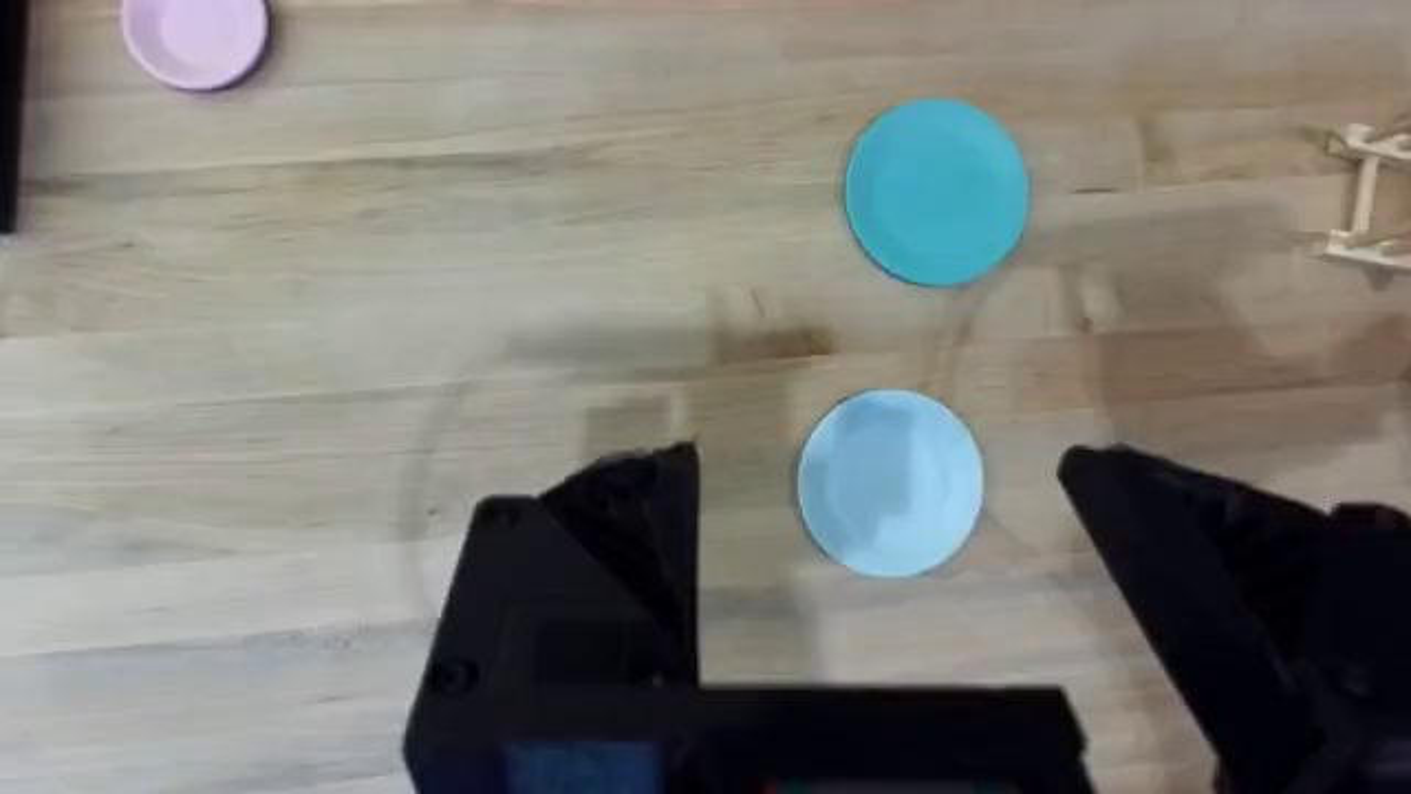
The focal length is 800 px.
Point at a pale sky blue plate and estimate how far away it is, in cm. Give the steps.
Position in the image: (887, 484)
Opposite edges: (796, 483), (984, 483)
Apparent size = 984 - 796 = 188 px
Physical size ≈ 11.6 cm
Distance = focal length * physical size / apparent size = 800 * 11.6 / 188 = 49.4 cm
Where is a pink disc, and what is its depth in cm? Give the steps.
Position in the image: (197, 36)
Opposite edges: (126, 46), (270, 46)
Apparent size = 270 - 126 = 144 px
Physical size ≈ 8.0 cm
Distance = focal length * physical size / apparent size = 800 * 8.0 / 144 = 44.4 cm
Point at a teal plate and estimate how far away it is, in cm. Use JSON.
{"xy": [938, 188], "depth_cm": 49.7}
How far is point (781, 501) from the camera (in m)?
0.494
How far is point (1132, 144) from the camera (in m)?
0.510
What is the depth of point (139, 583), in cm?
46.9
